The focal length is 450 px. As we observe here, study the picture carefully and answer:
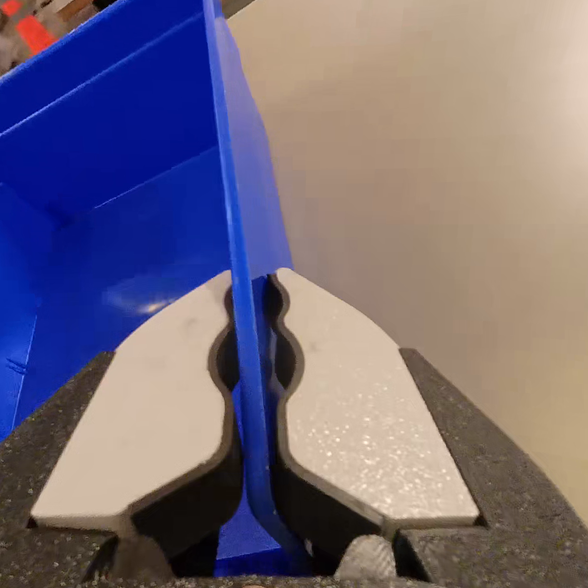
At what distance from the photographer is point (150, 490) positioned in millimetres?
64

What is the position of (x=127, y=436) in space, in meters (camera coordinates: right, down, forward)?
(-0.028, 0.024, 0.072)

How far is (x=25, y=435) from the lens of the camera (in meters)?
0.071

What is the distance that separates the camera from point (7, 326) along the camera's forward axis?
26.4 cm

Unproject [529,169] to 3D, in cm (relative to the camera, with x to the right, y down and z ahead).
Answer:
(10.5, -5.5, 21.6)

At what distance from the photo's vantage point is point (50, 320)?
278 mm

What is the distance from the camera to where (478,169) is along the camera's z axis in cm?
22.7

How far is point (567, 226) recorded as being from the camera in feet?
0.637

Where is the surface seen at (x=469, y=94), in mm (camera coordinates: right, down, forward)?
(93, -106, 256)

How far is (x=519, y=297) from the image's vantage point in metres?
0.185

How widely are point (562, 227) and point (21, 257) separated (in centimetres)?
31.5

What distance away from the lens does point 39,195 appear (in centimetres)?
31.6

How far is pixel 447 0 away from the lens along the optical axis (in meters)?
0.310
